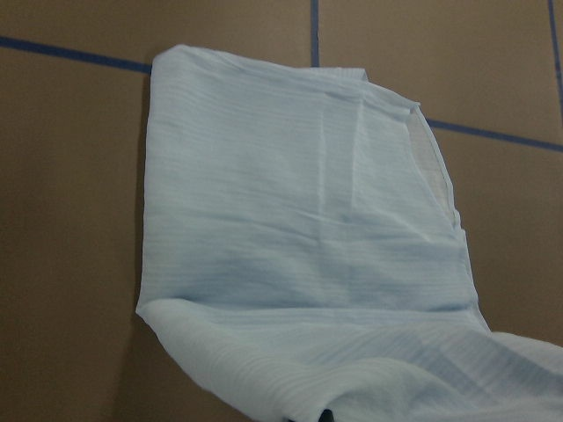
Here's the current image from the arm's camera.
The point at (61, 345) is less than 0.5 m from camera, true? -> Yes.
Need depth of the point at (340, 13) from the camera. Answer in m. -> 0.499 m.
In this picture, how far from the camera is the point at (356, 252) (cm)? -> 44.0 cm.
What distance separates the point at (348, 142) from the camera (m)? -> 0.463 m.
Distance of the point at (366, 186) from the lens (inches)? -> 18.1 in.
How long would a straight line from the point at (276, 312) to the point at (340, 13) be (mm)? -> 364 mm.
